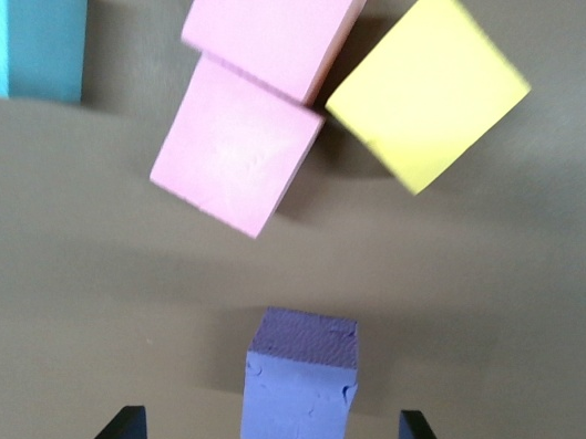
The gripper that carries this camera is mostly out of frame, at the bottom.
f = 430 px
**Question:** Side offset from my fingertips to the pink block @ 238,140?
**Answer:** Relative to the jaws, the side-to-side position of the pink block @ 238,140 is 0.018 m to the left.

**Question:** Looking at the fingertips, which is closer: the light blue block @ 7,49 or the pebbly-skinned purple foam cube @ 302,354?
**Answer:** Between the light blue block @ 7,49 and the pebbly-skinned purple foam cube @ 302,354, the end effector is closest to the pebbly-skinned purple foam cube.

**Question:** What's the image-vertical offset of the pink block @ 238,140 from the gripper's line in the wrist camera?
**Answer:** The up/down offset of the pink block @ 238,140 from the tool axis, in the end effector's frame, is 0.118 m up.

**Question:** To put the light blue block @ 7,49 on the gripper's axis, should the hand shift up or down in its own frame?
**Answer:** For pointing at the light blue block @ 7,49, the required vertical shift in the gripper's own frame is up.

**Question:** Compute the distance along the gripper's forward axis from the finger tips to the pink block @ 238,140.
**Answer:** The forward distance from the fingertips along the gripper's pointing direction to the pink block @ 238,140 is 0.043 m.

